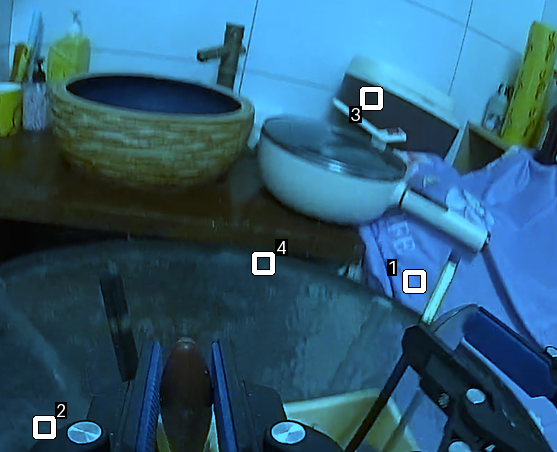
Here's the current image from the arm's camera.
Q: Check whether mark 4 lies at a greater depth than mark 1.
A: No.
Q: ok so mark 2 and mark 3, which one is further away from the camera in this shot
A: Mark 3.
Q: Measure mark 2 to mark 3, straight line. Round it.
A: 33 inches.
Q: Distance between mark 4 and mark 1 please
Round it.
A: 12 inches.
